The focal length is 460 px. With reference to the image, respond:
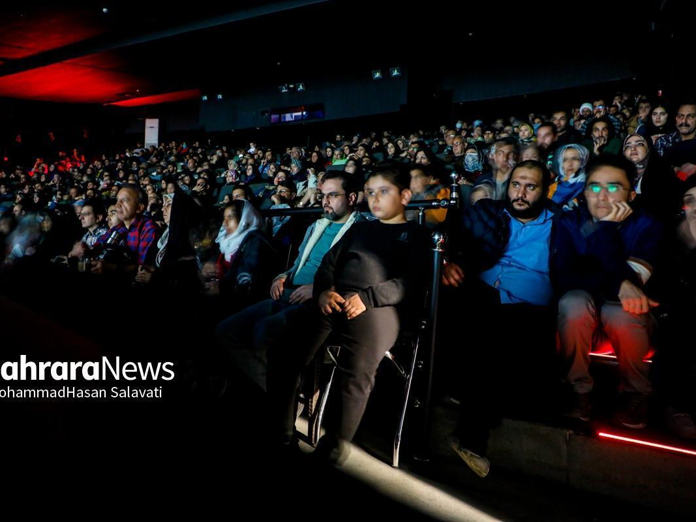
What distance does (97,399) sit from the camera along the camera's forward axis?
2636mm

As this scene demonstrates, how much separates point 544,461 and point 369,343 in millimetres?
894

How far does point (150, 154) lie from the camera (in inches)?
612

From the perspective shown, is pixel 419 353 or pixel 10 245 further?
pixel 10 245

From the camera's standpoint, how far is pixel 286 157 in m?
10.2

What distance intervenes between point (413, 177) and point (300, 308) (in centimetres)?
171

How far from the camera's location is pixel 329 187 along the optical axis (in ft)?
8.94

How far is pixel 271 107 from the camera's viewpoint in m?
16.1

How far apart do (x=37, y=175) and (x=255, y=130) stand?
7.30 m

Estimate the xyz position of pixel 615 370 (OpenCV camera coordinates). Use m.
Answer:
(1.27, 0.52, 2.21)

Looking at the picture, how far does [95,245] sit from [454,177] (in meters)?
3.18

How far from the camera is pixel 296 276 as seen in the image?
9.11 feet

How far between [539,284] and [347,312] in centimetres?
98

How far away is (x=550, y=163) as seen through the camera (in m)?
4.56

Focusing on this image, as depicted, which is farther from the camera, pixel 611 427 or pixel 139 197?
pixel 139 197

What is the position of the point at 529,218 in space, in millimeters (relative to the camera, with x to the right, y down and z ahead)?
(936, -220, 2383)

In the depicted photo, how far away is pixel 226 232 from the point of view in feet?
11.0

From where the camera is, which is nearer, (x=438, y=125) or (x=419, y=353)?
(x=419, y=353)

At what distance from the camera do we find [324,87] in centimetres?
1521

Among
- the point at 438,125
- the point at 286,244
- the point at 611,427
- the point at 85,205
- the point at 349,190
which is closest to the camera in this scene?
the point at 611,427

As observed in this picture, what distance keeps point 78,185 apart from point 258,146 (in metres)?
6.19

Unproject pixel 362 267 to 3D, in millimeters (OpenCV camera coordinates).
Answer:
(67, 32, 2156)

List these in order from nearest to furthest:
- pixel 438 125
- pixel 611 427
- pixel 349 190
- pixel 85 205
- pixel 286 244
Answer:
pixel 611 427
pixel 349 190
pixel 286 244
pixel 85 205
pixel 438 125
